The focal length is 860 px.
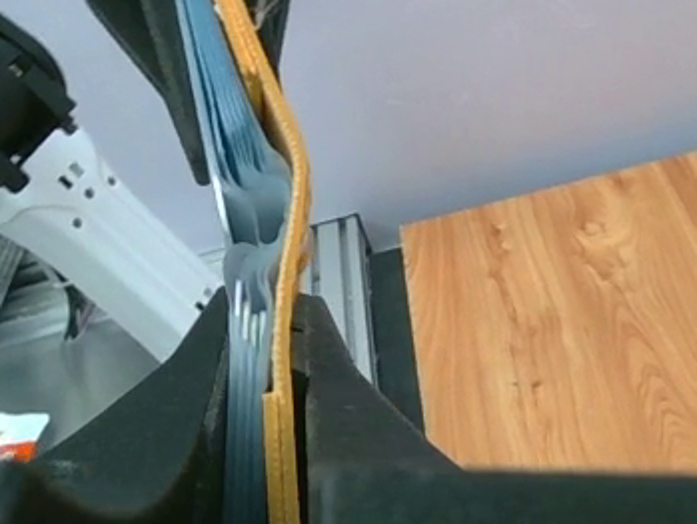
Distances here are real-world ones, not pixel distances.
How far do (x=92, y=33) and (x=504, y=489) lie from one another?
74.3 centimetres

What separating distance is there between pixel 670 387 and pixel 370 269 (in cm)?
29.8

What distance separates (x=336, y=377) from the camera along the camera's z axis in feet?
0.342

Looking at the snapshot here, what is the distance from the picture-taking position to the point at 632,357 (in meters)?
0.646

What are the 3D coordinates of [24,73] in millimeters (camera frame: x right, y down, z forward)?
(-173, -101, 446)

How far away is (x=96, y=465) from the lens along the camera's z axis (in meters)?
0.076

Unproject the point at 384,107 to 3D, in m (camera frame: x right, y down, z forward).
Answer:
(0.032, -0.141, 0.774)

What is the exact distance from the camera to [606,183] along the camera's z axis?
2.576ft

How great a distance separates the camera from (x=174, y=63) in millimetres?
167

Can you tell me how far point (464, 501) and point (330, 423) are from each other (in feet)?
0.186

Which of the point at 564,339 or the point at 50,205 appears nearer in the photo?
the point at 50,205

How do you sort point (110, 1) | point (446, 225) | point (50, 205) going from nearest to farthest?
point (110, 1) < point (50, 205) < point (446, 225)

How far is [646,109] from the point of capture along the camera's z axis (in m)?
0.784

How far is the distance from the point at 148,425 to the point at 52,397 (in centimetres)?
76.1

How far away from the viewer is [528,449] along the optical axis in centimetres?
61.8

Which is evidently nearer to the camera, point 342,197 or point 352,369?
point 352,369

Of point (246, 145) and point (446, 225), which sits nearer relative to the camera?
point (246, 145)

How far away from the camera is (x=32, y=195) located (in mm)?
439

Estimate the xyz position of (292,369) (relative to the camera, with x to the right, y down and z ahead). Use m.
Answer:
(-0.007, 0.013, 0.106)

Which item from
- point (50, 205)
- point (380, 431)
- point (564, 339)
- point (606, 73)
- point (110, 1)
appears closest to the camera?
point (380, 431)

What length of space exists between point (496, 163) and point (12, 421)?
50.7cm

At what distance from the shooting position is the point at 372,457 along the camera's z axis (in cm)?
8.0

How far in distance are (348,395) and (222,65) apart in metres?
0.051
